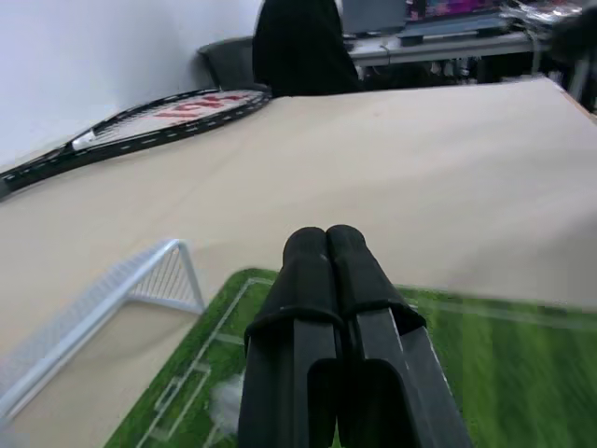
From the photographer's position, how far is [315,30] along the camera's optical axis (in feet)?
2.786

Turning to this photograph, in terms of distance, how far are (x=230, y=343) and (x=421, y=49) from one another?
1.038 metres

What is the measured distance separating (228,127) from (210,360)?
0.464 meters

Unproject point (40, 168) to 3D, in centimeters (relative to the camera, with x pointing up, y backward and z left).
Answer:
(7.5, -47.6, 33.8)

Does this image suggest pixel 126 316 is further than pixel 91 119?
No

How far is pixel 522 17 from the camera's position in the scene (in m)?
0.985

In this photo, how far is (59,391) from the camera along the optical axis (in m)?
0.195

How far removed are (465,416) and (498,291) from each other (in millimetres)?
83

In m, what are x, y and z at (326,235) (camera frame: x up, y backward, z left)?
(-0.003, -0.095, -0.007)

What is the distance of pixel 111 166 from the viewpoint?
51.5cm

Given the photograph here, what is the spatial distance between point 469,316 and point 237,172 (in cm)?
30.2

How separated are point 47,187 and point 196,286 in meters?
0.374

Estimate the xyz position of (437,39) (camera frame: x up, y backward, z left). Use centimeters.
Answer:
(51.5, -100.7, -38.6)

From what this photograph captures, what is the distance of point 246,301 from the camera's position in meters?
0.235

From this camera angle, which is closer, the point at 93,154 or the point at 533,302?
the point at 533,302

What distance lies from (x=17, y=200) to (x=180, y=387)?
0.417 m

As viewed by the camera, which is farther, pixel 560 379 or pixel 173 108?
pixel 173 108

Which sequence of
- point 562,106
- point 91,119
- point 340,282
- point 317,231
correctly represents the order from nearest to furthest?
point 340,282, point 317,231, point 562,106, point 91,119

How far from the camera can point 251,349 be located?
0.063 meters

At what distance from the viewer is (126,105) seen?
71.2 centimetres

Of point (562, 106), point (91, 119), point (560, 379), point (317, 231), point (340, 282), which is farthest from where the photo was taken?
point (91, 119)

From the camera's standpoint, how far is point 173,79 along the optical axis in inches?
32.39

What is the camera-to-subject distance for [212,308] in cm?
23.3
